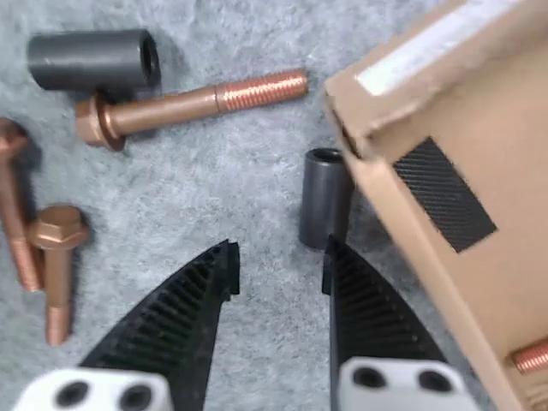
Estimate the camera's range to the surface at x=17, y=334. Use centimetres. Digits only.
18.5
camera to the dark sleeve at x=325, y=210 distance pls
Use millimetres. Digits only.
132
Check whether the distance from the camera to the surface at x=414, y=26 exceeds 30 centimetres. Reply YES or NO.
NO
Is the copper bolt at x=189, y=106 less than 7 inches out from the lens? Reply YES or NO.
YES
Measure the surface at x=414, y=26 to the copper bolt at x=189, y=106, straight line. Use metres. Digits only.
0.072
